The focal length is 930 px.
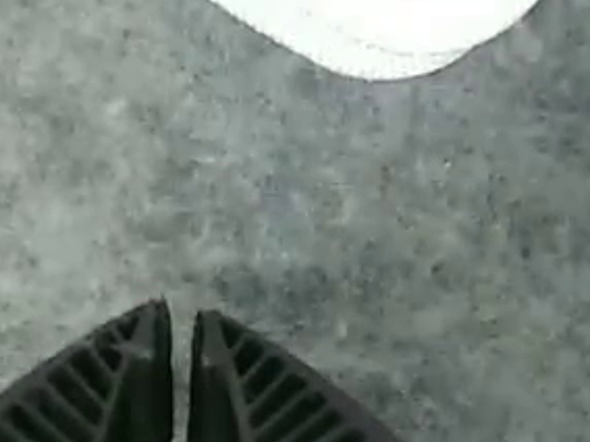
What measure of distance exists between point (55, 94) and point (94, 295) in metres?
0.031

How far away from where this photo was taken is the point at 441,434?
0.140 meters

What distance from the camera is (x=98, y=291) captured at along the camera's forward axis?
0.137 m

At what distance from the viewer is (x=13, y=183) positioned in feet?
0.449

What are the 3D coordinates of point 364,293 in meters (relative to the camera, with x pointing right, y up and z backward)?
(0.010, -0.011, -0.140)

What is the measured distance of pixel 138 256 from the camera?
138 mm

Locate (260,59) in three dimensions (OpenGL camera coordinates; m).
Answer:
(-0.005, 0.025, -0.141)

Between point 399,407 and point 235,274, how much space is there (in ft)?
0.102

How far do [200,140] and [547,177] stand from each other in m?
0.053

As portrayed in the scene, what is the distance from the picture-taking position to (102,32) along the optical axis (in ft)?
0.457

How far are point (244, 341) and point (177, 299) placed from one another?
0.021 m

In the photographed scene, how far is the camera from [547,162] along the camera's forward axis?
14.4 cm

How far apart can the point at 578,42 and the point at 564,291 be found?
0.038m

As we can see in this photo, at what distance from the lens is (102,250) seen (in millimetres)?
137

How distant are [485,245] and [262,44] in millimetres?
45

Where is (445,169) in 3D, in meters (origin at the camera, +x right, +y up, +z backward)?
(0.023, 0.008, -0.143)

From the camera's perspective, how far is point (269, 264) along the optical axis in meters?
0.139

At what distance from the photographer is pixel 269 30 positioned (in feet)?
0.461
